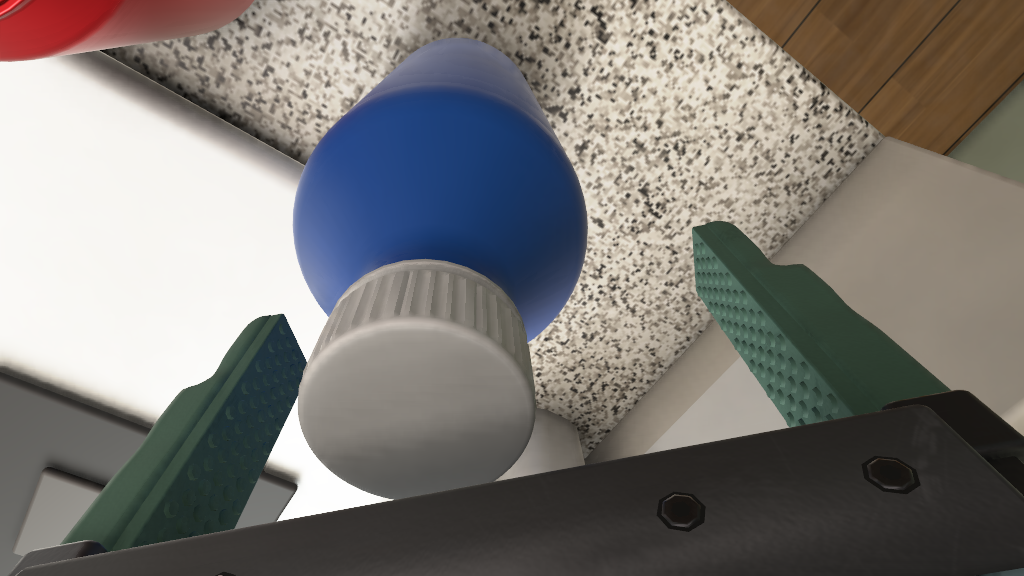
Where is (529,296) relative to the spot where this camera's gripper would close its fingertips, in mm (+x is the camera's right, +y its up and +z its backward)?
(9, 2, 37)

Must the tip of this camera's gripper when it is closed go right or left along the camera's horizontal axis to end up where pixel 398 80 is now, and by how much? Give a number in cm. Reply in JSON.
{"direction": "left", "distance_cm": 2.3}

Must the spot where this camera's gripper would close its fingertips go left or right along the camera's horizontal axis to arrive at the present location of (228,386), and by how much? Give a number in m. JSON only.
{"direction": "left", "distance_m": 0.057}

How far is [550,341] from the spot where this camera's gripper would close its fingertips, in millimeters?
190

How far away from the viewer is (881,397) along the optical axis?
0.080 m

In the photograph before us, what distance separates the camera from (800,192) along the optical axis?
11.86 inches

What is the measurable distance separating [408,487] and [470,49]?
0.555ft

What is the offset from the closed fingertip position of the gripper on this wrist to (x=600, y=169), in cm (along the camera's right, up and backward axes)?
(5.2, 6.5, -13.7)

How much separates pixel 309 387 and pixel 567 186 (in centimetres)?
7.3

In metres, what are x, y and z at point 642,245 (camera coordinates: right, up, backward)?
(0.073, 0.024, -0.311)

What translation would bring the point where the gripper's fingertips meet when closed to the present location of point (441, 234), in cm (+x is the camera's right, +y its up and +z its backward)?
(-0.7, 1.3, 5.1)

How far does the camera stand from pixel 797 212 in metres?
0.307

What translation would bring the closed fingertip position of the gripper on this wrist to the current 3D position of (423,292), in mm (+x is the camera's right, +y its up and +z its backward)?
(-7, 3, 74)

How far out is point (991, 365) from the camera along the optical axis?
194 millimetres

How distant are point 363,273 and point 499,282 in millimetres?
25

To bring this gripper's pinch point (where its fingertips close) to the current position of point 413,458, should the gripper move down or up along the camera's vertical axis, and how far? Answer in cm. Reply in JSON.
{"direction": "down", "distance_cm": 2.1}

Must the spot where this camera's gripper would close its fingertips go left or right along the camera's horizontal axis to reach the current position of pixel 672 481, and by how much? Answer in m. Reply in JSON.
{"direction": "right", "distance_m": 0.023}

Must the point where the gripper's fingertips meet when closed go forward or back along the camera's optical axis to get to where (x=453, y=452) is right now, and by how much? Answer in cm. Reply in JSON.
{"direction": "back", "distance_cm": 7.0}

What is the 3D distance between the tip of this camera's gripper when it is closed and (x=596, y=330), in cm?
19.3

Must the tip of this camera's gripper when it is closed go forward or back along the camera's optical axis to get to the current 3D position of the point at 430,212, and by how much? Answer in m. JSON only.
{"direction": "back", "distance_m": 0.049}
